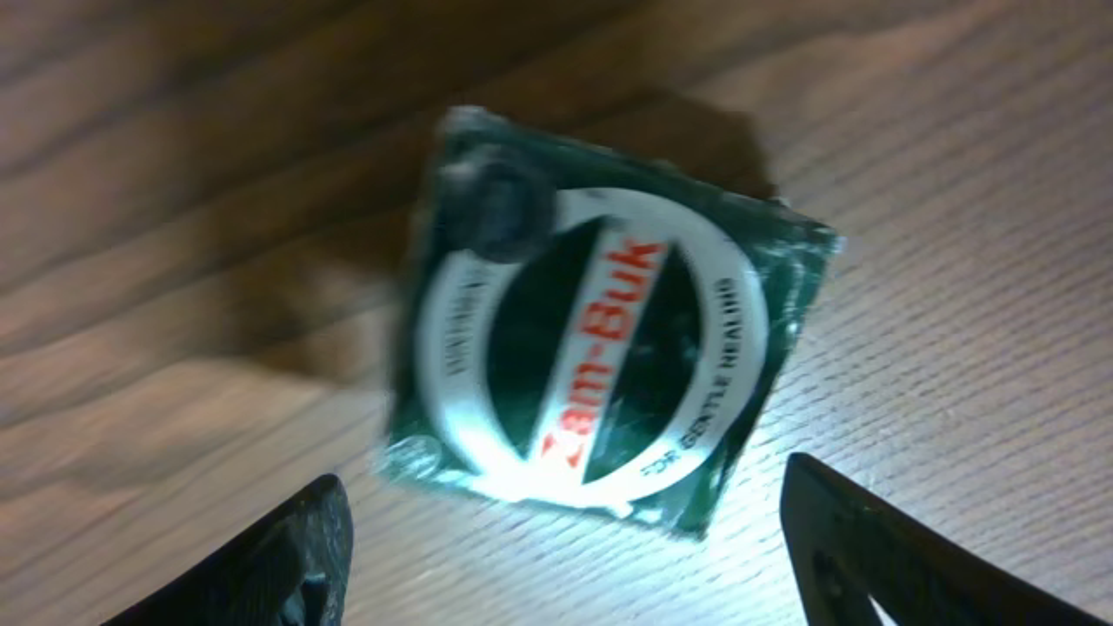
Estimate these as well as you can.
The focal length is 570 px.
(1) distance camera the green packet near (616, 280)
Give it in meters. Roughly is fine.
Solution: I'd say 0.08 m.
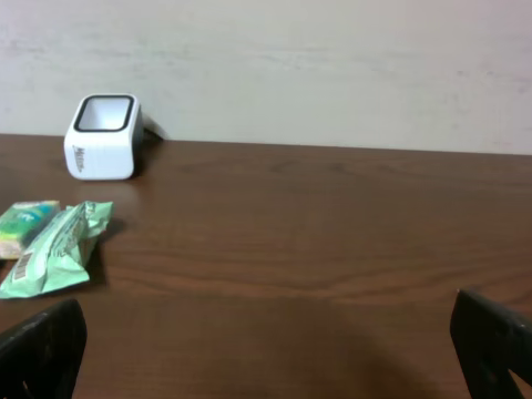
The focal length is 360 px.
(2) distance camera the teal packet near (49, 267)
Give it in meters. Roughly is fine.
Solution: I'd say 0.30 m.
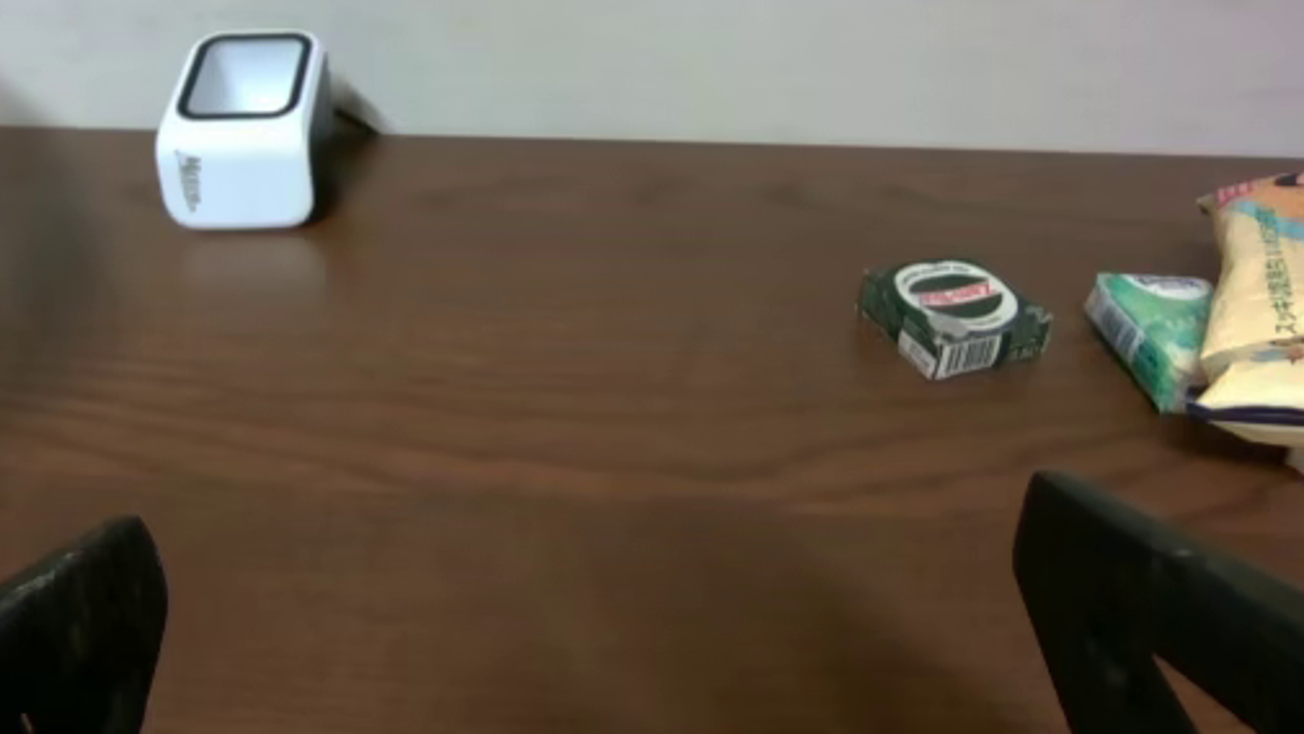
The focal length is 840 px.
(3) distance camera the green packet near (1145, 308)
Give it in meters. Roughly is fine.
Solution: I'd say 0.38 m.
